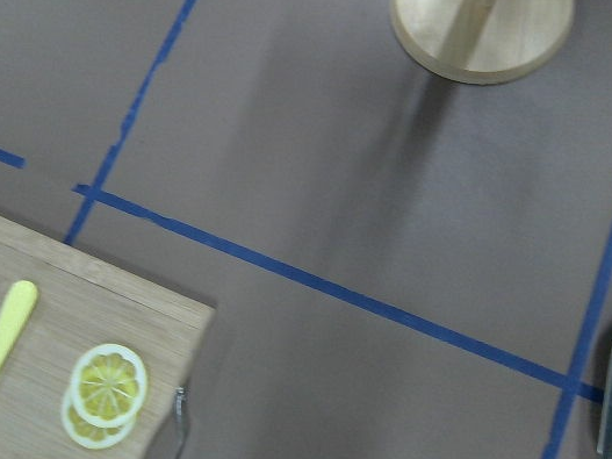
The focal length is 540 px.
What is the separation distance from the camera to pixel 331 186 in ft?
1.411

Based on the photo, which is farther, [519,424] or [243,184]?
[243,184]

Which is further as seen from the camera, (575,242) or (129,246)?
(129,246)

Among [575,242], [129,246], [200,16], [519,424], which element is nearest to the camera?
[519,424]

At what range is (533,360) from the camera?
0.386 metres

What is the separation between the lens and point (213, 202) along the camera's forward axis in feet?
1.429

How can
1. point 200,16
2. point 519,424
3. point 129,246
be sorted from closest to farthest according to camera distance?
point 519,424, point 129,246, point 200,16

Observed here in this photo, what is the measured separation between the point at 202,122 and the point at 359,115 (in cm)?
13.2

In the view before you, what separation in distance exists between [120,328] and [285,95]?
22.9 cm

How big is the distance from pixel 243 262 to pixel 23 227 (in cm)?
18.3

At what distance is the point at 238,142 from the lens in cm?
44.6

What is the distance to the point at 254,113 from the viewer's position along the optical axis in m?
0.451

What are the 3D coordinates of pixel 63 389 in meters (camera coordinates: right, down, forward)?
(-0.180, 0.119, 0.393)

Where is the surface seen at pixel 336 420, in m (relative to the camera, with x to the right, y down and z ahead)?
(0.022, 0.138, 0.388)

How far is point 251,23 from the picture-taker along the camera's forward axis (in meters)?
0.471

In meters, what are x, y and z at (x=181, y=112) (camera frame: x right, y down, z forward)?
(-0.106, -0.100, 0.457)

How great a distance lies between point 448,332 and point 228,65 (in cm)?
28.5

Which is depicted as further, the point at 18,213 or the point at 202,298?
the point at 18,213

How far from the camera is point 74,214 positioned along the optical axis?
443mm

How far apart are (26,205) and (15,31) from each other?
170 mm

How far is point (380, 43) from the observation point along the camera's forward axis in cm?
45.6

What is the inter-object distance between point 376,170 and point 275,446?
0.223 meters

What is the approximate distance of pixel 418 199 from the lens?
1.383 ft
